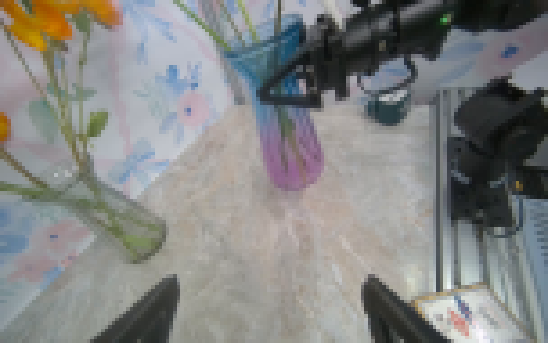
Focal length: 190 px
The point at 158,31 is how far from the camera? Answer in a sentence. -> The camera's distance to the point at 158,31 comes out to 57.4cm.
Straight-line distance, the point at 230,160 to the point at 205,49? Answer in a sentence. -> The point at 230,160 and the point at 205,49 are 44.0cm apart.
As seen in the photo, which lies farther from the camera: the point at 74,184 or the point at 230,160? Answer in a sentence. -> In terms of distance to the camera, between the point at 74,184 and the point at 230,160 the larger belongs to the point at 230,160.
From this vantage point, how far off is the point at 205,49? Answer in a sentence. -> The depth of the point at 205,49 is 71.0cm.
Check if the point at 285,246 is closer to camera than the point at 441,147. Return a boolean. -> true
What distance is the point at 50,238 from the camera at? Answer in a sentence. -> The camera's distance to the point at 50,238 comes out to 45.9cm.
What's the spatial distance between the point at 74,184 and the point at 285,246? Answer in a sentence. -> From the point at 74,184 to the point at 285,246 it is 35.0cm.
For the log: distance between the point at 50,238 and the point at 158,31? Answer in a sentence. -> From the point at 50,238 to the point at 158,31 it is 58.9cm.
